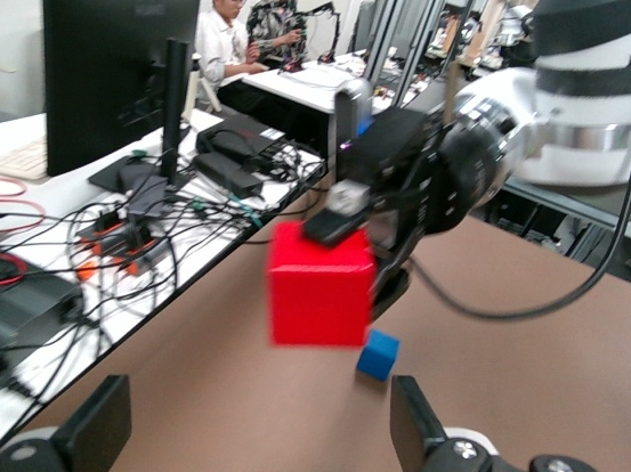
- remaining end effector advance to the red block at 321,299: 3.1 in
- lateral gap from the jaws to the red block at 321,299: Right: 1.1 in
